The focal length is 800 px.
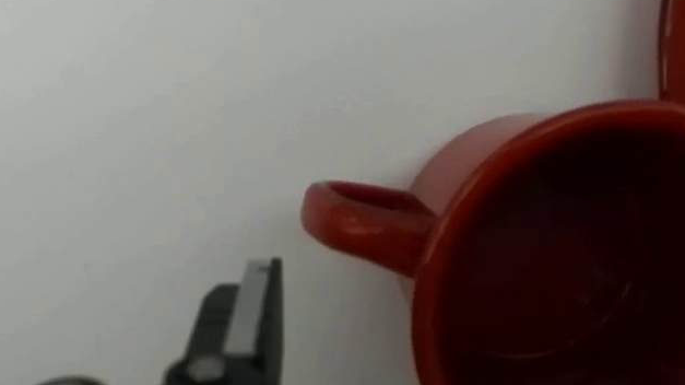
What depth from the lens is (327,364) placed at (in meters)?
0.251

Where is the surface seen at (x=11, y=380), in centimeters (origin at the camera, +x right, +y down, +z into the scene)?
(-10.2, 5.8, 24.8)

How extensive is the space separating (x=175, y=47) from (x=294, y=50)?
0.115 ft

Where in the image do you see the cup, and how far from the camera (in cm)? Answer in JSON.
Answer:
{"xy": [586, 245], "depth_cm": 24.3}

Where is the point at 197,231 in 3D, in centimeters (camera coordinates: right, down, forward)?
(-4.4, 1.2, 24.4)

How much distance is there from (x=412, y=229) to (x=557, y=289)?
8.7cm

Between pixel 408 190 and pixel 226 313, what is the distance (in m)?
0.112

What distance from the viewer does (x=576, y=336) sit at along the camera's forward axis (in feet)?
0.806

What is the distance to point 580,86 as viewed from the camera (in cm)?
24.4

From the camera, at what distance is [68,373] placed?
9.77 inches

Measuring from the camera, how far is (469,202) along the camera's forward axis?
0.553 ft

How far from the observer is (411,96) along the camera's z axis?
24.2 cm

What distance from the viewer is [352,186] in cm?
23.7

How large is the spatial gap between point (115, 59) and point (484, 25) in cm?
11.0

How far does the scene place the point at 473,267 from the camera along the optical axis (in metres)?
0.242
